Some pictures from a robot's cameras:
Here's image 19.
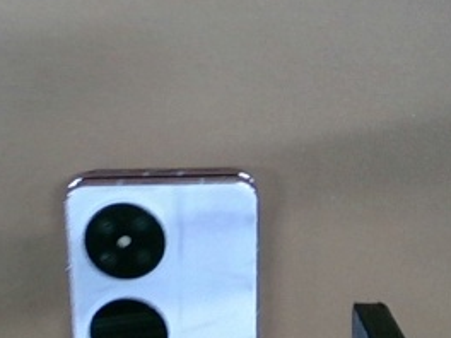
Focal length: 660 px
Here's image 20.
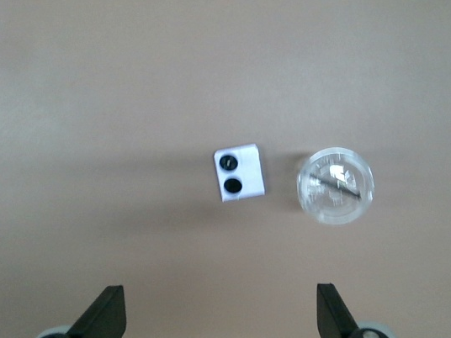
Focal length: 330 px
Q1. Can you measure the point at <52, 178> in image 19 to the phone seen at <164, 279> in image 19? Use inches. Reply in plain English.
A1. Straight-line distance, the point at <52, 178> in image 19 to the phone seen at <164, 279> in image 19: 2.3 inches.

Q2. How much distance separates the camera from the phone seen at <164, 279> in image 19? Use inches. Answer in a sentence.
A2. Relative to the camera, the phone seen at <164, 279> in image 19 sits at a depth of 10.1 inches.

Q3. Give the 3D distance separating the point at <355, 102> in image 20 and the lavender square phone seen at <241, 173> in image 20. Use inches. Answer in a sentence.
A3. The point at <355, 102> in image 20 and the lavender square phone seen at <241, 173> in image 20 are 8.8 inches apart.

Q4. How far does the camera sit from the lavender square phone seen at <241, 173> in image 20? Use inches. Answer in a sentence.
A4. Looking through the camera, the lavender square phone seen at <241, 173> in image 20 is about 22.1 inches away.

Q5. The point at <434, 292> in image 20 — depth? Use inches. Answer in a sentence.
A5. The depth at the point at <434, 292> in image 20 is 22.1 inches.

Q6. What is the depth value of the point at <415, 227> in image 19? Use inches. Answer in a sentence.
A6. The camera is separated from the point at <415, 227> in image 19 by 10.8 inches.

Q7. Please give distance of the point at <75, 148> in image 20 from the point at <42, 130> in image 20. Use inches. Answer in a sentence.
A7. Measured in 3D, the distance from the point at <75, 148> in image 20 to the point at <42, 130> in image 20 is 2.6 inches.

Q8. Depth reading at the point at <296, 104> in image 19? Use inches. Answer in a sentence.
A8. The point at <296, 104> in image 19 is at a depth of 10.1 inches.

